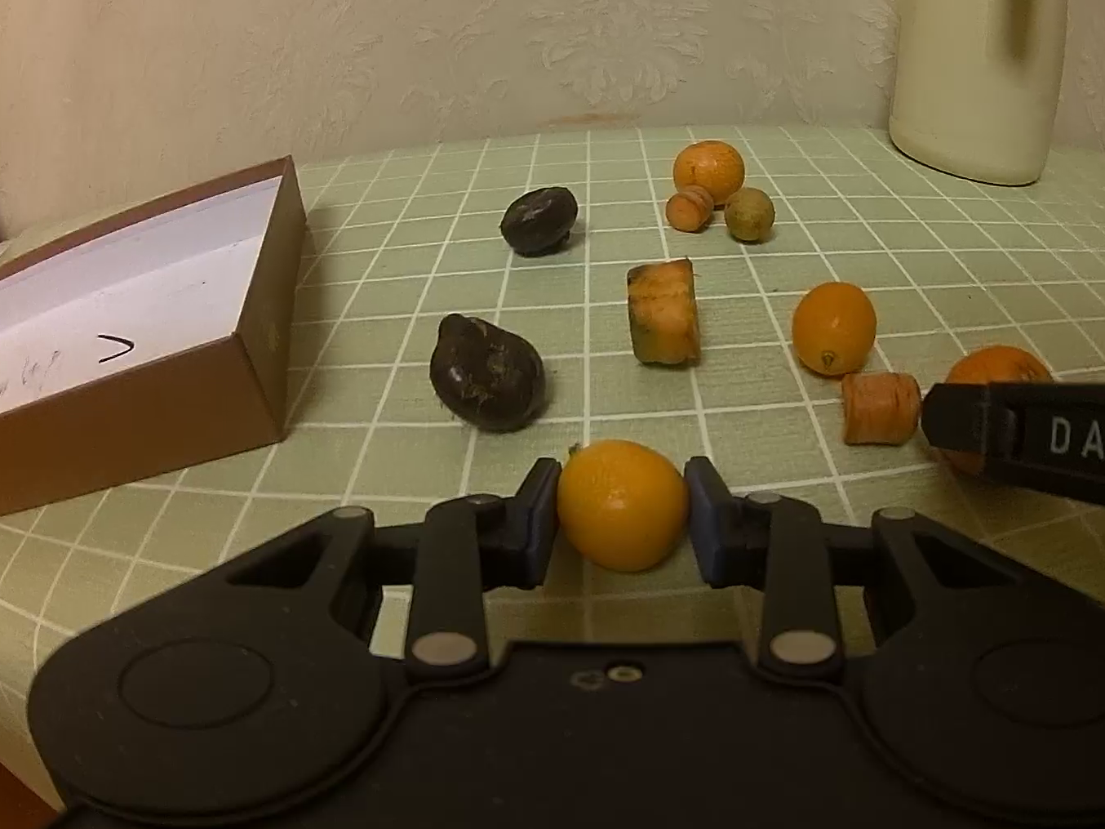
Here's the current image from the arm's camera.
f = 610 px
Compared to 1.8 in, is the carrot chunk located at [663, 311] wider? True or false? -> false
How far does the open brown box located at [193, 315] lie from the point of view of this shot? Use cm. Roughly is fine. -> 26
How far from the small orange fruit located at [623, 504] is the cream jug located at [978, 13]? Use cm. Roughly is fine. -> 37
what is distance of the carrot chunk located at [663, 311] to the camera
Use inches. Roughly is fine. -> 8
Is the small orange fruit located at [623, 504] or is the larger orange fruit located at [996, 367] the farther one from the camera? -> larger orange fruit
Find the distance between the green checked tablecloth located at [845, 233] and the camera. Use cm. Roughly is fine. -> 30
